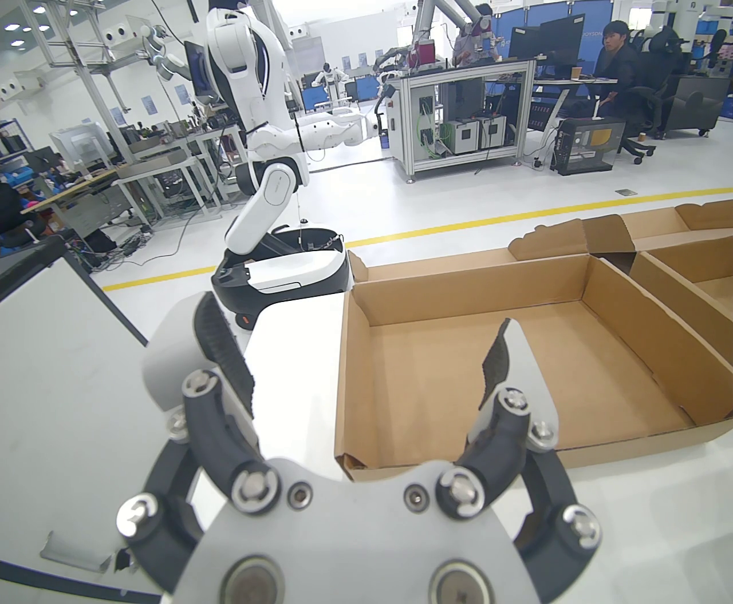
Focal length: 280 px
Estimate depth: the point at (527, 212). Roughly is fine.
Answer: 202 centimetres
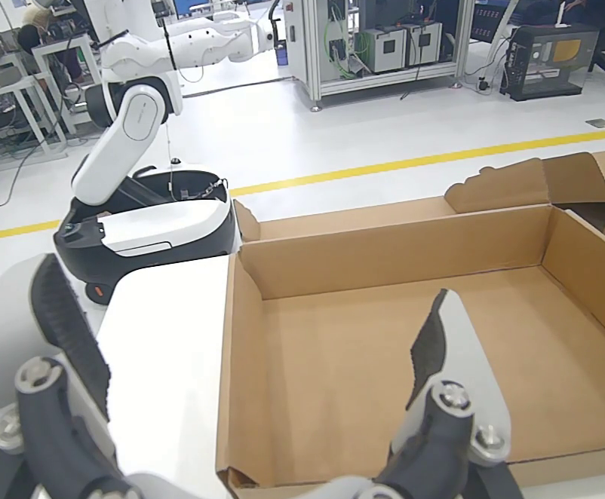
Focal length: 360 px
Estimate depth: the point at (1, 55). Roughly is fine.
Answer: 280 centimetres
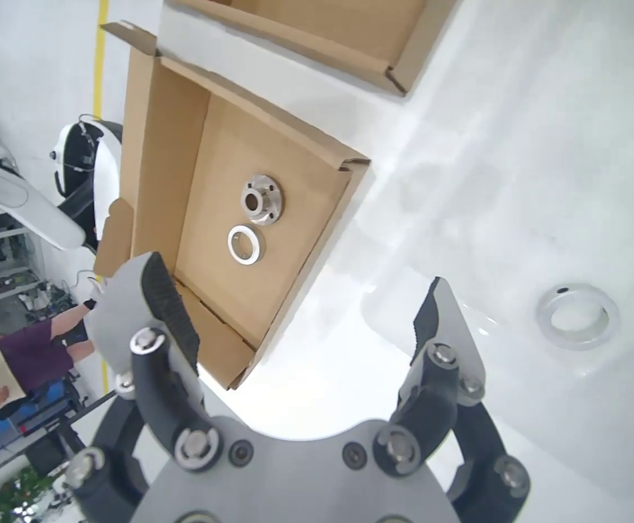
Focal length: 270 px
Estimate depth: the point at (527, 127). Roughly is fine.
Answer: 19 centimetres
